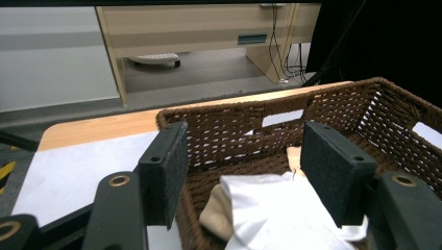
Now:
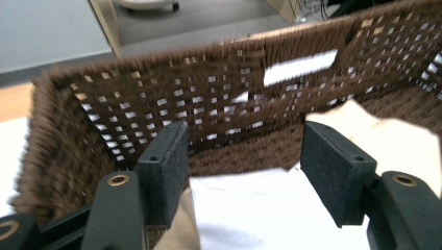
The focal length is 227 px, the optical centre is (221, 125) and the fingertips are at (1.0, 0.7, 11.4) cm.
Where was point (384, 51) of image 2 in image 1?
[330, 111]
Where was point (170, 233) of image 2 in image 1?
[209, 211]
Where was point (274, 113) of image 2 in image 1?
[267, 144]
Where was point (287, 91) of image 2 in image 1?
[275, 130]
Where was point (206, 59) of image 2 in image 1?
[234, 110]
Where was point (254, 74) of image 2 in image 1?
[257, 120]
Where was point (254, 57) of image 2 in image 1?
[258, 111]
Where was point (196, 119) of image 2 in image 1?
[223, 144]
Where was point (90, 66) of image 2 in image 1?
[181, 109]
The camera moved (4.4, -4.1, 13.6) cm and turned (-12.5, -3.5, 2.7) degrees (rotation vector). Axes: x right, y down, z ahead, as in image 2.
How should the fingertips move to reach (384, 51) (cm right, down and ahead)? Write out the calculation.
In image 1: (330, 111)
Lens distortion: small
With the camera's turn undone = (330, 111) rotated by (12.5, 3.5, -2.7) degrees = (351, 52)
Shift in x = 351 - 384 = -33 px
Pixels from centre = 351 - 221 = 130 px
Depth = (focal length * move right - pixels from centre * move ahead) / shift = (227 * 4.4 - 130 * 13.6) / (-33) = (998.8 - 1768) / (-33) = -769.2 / (-33) = 23.3 cm
Right of the camera ~ 16.9 cm
Down from the camera ~ -7.7 cm
From the fingertips = (right, down, depth) - fingertips = (16.9, -7.7, 23.3) - (1.0, 0.7, 11.4) = (15.9, -8.4, 11.9) cm
Would closing now pinch that exact spot? no
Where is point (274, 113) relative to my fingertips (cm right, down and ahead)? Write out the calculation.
In image 1: (267, 144)
Lens distortion: small
With the camera's turn undone = (267, 144) rotated by (12.5, 3.5, -2.7) degrees = (282, 92)
Shift in y = 92 - 113 = -21 px
Pixels from centre = 92 - 125 = -33 px
Depth = (focal length * move down - pixels from centre * move ahead) / shift = (227 * (-4.1) - (-33) * 13.6) / (-21) = (-930.7 - (-448.8)) / (-21) = -481.9 / (-21) = 22.9 cm
Right of the camera = (x - centre x) * depth / focal length = (274 - 221) * 22.9 / 227 = 5.3 cm
Down from the camera = (y - centre y) * depth / focal length = (113 - 125) * 22.9 / 227 = -1.2 cm
From the fingertips = (right, down, depth) - fingertips = (5.3, -1.2, 22.9) - (1.0, 0.7, 11.4) = (4.3, -1.9, 11.5) cm
Would closing now pinch that exact spot? no
